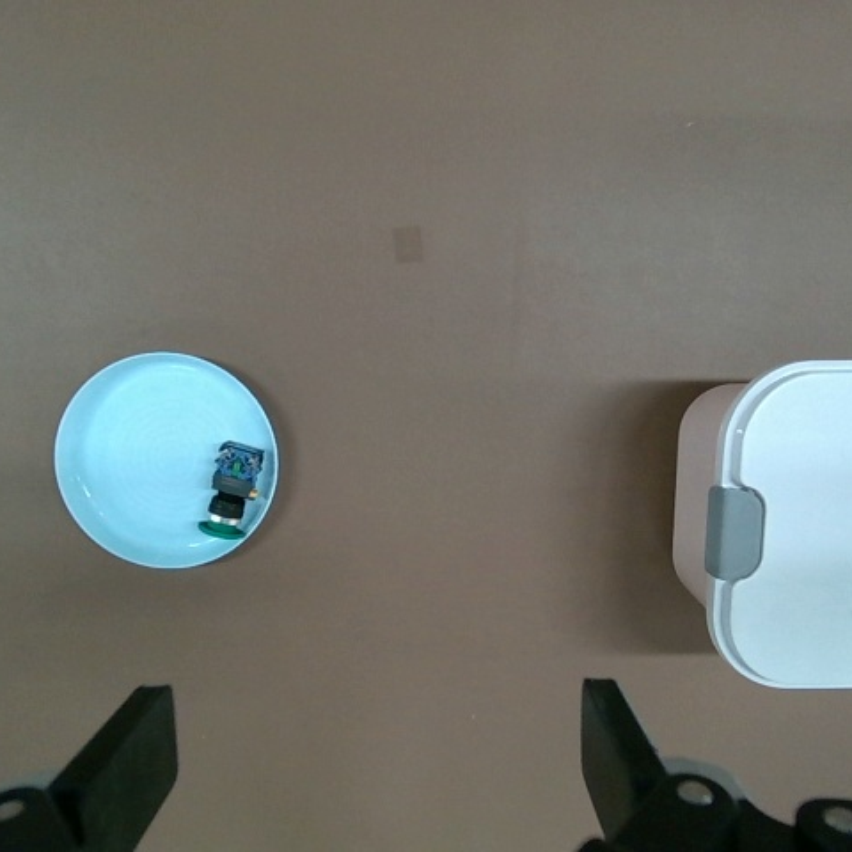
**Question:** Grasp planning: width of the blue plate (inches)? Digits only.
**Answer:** 7.3

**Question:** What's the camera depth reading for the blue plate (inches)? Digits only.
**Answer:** 23.3

